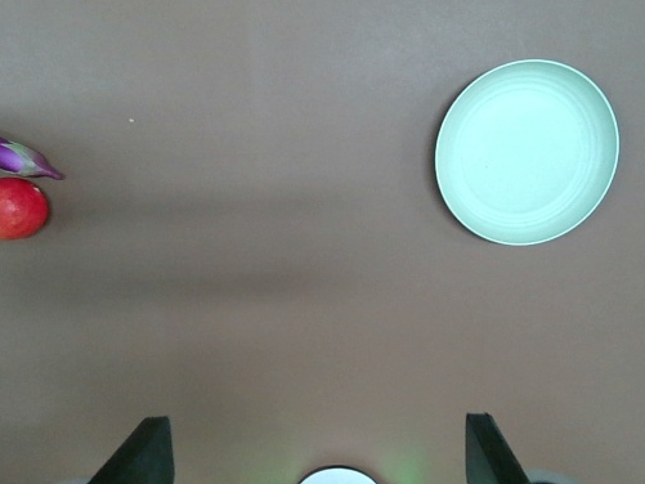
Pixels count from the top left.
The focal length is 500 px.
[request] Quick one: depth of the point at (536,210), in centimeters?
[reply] Roughly 62.5 cm.
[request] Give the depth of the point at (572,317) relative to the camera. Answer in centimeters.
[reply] Roughly 66.6 cm.
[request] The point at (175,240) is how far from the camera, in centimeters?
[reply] Roughly 67.4 cm.
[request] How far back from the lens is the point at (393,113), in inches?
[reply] Roughly 24.1 in.
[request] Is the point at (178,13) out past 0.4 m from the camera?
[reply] Yes.
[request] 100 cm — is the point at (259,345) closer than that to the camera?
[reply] Yes.
